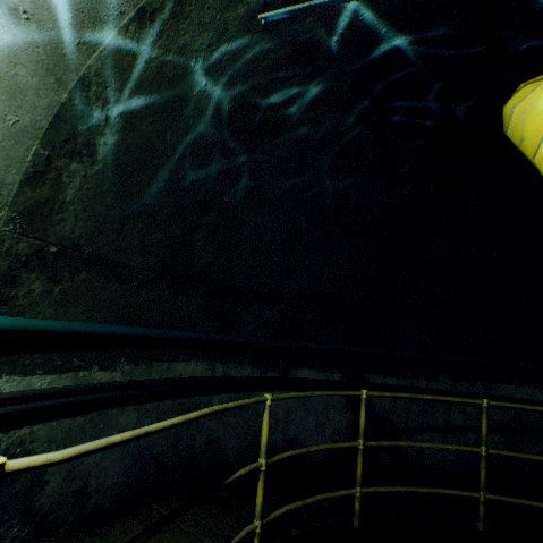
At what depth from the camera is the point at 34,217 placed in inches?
92.6

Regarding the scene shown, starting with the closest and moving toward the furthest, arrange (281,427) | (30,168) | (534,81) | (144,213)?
(30,168) < (534,81) < (144,213) < (281,427)

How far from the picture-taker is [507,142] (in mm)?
3829

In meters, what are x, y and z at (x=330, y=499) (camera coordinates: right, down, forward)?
(0.63, 2.51, 3.86)

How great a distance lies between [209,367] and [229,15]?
335 centimetres

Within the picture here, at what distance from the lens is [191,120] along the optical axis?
9.73 ft

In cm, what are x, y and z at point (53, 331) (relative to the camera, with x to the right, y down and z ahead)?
(-160, 44, 247)

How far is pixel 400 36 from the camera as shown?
2.63m

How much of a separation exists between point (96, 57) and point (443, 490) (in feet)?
16.0

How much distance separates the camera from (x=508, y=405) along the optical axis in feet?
13.2

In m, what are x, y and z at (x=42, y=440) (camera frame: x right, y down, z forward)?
(-1.76, 1.30, 2.51)

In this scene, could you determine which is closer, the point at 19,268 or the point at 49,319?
the point at 19,268

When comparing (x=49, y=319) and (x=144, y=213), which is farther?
(x=144, y=213)

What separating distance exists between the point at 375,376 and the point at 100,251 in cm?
424

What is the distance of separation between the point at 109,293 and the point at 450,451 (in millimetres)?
5127

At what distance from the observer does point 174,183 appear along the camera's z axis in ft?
10.7

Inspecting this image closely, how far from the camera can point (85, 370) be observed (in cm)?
289

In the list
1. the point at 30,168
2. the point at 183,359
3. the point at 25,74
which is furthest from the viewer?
the point at 183,359

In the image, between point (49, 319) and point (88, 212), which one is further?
point (88, 212)

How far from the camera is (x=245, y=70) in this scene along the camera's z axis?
112 inches

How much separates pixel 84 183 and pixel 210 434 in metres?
3.14

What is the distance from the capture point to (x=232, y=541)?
236cm

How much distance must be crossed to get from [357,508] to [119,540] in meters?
2.27
